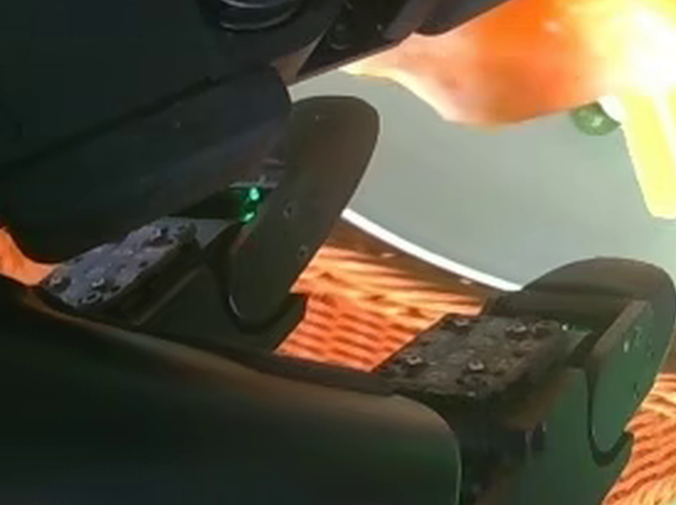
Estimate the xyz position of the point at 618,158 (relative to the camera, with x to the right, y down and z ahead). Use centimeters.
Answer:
(7.6, -2.6, 25.3)

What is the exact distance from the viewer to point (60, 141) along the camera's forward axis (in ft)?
0.240

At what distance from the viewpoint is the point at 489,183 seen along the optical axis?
254 millimetres

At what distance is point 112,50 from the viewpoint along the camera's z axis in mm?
75

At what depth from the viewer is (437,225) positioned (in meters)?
0.253

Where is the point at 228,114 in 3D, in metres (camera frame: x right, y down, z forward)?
(-0.009, -0.011, 0.078)

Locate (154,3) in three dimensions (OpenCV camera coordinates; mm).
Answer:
(-14, -19, 76)

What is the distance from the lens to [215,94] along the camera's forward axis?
78 mm

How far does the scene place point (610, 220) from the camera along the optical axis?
249mm

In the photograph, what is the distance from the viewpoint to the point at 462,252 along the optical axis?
25.2 cm

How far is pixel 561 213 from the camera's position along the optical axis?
25.1cm

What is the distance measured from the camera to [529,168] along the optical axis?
254 millimetres
